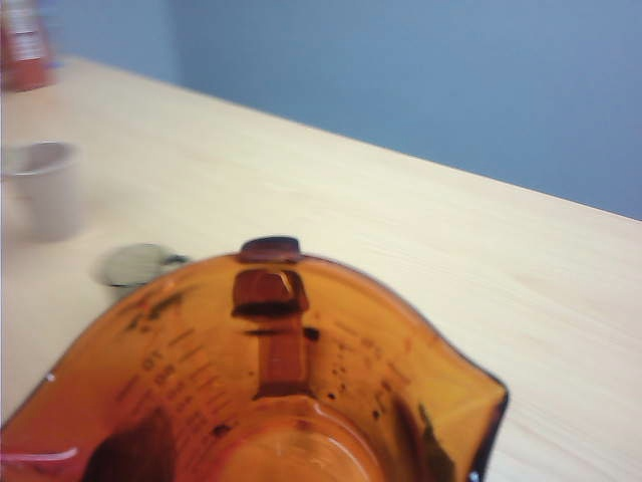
What depth does the camera see the spot at (16,182) at? (Unit: centimetres) Number only.
46
how far away is the spot at (42,284) from the camera in this shot
(Unit: centimetres) Number only.
46
the depth at the spot at (553,295)? (Unit: centimetres) Number only.
45
Taking 80 cm as the threshold, is the spot at (485,303) beyond it from the camera?
No.
Is the spot at (5,80) set back farther from the camera than the spot at (95,300)?
Yes.
The spot at (496,299) is less than 90 cm from camera, true?
Yes.
